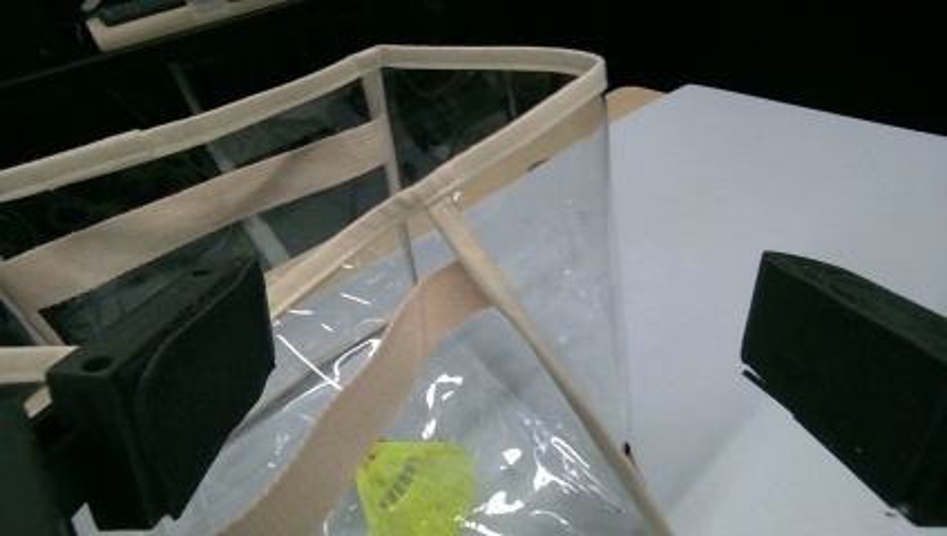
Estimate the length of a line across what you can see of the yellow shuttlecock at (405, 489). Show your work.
Physical span: about 6.4 cm
Edges: (358, 489), (472, 489)
Span in pixels = 472 - 358 = 114 px
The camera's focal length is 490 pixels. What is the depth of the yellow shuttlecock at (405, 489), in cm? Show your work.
Distance from the camera = focal length * physical span / span in pixels = 490 * 6.4 / 114 = 27.5 cm
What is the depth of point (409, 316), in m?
0.19
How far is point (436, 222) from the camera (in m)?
0.19
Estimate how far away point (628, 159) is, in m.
0.52
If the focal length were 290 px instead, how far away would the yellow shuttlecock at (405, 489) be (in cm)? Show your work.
Distance from the camera = focal length * physical span / span in pixels = 290 * 6.4 / 114 = 16.3 cm
